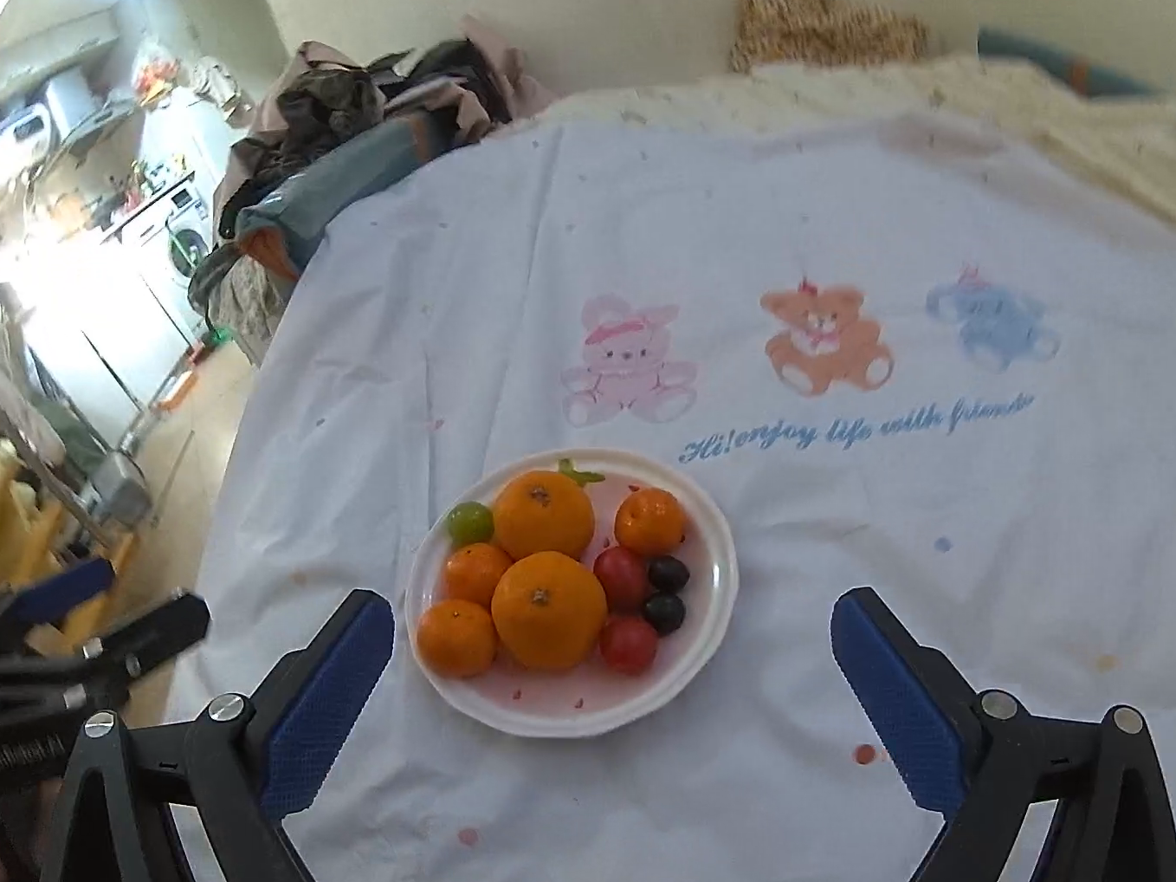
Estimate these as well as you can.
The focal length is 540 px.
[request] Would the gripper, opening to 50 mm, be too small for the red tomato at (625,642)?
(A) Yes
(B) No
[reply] B
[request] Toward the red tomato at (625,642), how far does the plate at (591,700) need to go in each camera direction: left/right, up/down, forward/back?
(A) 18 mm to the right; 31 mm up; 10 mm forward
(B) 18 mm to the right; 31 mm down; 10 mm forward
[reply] A
